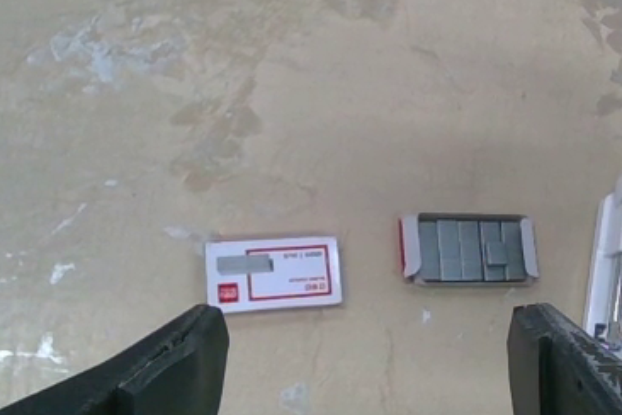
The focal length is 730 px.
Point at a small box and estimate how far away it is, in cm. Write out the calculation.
Pixel: (267, 274)
Edges: (206, 277), (338, 269)
Size in pixels = √((338 - 206)² + (277 - 269)²) = 132 px
Actual size ≈ 6.7 cm
Distance from the camera = focal length × actual size / size in pixels = 730 × 6.7 / 132 = 37.1 cm
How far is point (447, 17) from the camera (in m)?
0.469
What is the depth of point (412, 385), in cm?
39.8
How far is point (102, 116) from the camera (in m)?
0.387
